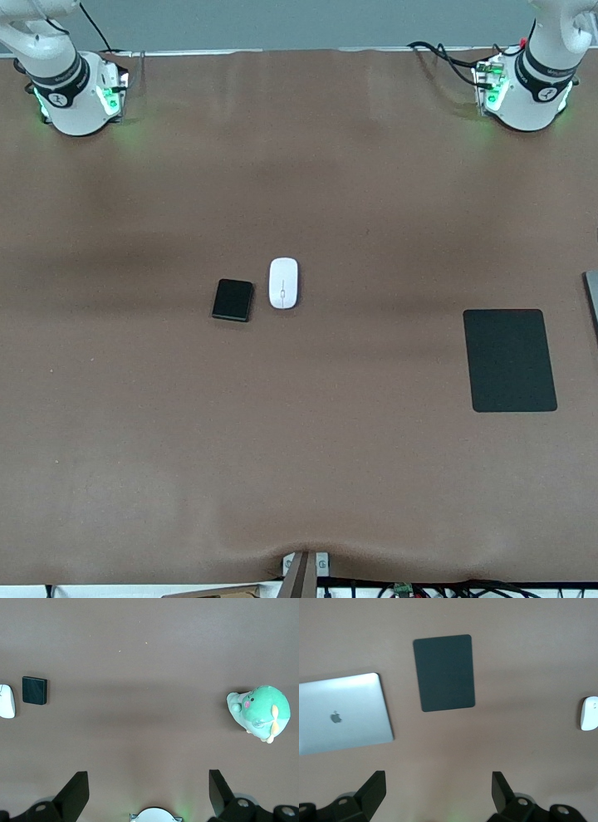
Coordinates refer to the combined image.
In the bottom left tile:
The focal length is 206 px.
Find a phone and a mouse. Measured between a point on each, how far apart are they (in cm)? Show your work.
Phone: pixel (35, 690), depth ≈ 63.8 cm
Mouse: pixel (4, 700), depth ≈ 65.1 cm
Offset across the image ≈ 11.2 cm
Depth offset = 65.1 - 63.8 = 1.3 cm
Distance = √(offset across the image² + depth offset²) = √(11.2² + 1.3²) = 11.3 cm
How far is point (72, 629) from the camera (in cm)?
60.6
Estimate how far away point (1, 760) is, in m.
0.730
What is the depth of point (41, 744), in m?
0.703
